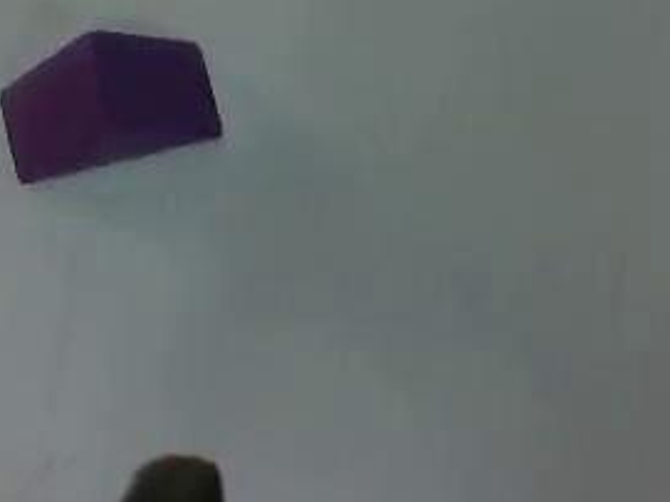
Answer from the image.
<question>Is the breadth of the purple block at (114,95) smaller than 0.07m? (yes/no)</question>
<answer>yes</answer>
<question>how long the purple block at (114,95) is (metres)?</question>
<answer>0.057m</answer>
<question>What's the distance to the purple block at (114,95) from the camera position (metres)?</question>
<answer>0.400m</answer>
